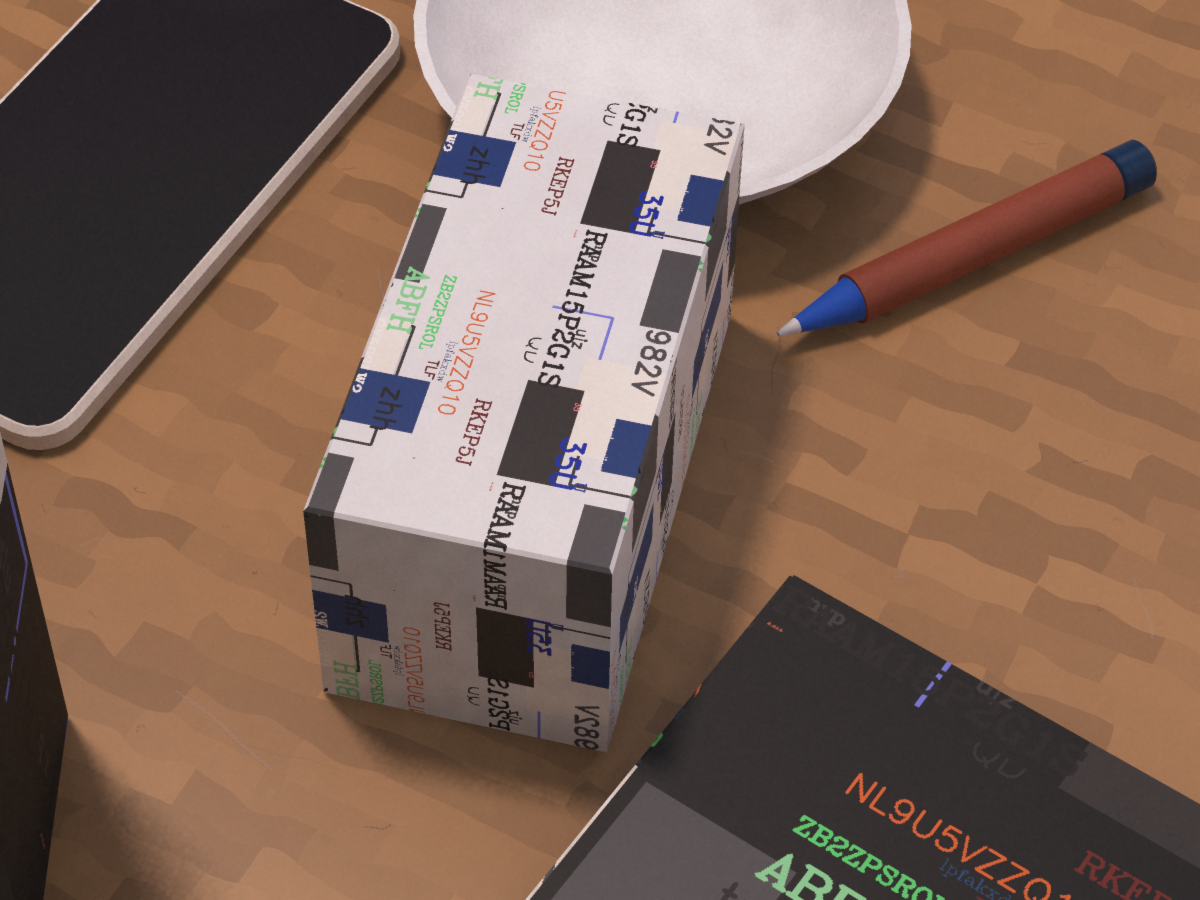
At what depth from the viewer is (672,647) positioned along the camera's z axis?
65.2cm

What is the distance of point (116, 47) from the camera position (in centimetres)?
75.2

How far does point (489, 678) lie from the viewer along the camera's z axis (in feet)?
2.042

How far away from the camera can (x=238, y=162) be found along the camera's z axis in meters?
0.728

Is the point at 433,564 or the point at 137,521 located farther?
the point at 137,521

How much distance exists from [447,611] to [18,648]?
8.7 centimetres

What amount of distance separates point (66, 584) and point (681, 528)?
13.9cm

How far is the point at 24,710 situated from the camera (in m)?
0.588

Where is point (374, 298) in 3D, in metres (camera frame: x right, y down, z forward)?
(-0.054, -0.037, 0.713)

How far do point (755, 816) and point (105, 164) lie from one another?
0.798ft

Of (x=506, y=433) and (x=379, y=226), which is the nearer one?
(x=506, y=433)

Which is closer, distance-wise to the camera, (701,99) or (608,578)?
(608,578)

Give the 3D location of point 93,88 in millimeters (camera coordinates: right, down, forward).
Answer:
(-127, -91, 743)

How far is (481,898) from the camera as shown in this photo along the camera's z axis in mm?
613

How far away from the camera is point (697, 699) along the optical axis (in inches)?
24.60

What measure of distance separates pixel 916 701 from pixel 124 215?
23.2 centimetres

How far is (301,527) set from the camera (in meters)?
0.671
